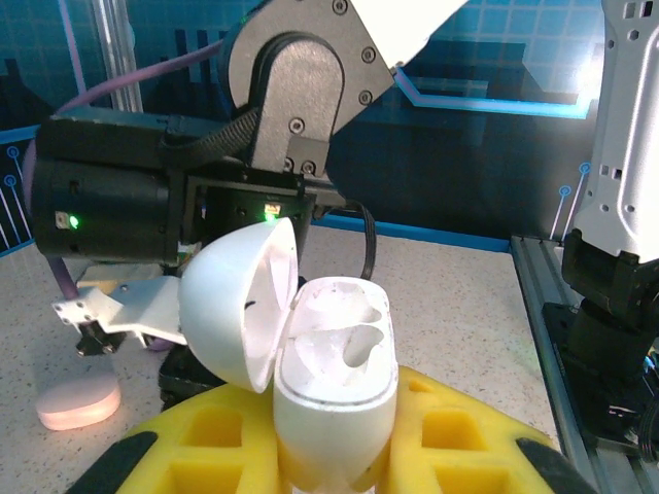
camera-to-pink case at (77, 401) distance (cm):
31.2
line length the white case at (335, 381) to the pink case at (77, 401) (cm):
33.7
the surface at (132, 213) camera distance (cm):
17.3
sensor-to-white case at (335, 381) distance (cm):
5.9
